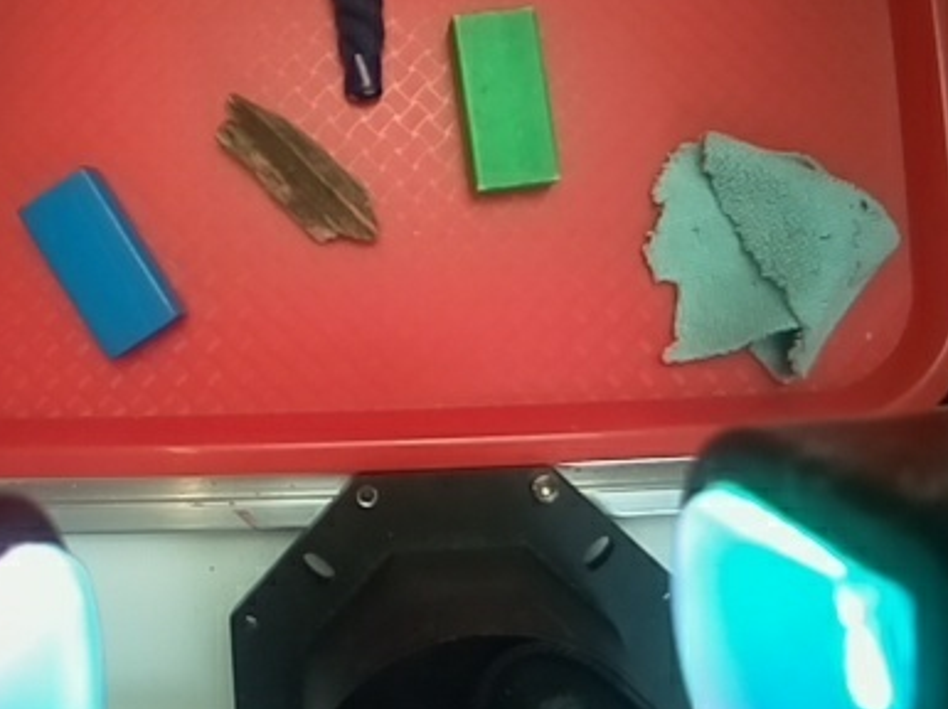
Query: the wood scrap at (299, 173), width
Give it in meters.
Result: 0.025 m
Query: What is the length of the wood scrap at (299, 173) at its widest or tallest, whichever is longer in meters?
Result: 0.070 m
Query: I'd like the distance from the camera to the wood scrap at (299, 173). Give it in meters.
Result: 0.288 m
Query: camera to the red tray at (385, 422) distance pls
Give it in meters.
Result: 0.282 m
